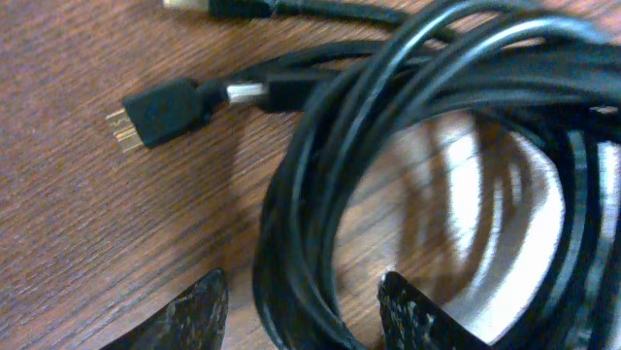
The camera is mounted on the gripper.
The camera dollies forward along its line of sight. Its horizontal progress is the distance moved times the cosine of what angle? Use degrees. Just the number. 81
